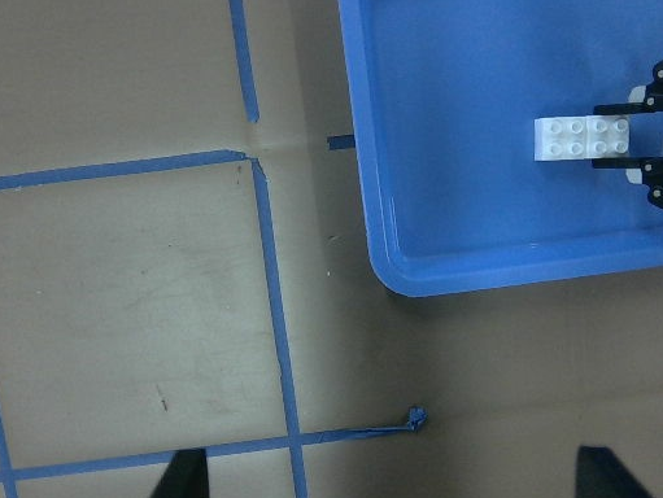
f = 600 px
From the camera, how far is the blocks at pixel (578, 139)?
approx. 18 in
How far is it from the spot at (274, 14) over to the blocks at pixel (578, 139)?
approx. 10 in
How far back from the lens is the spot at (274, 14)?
approx. 18 in
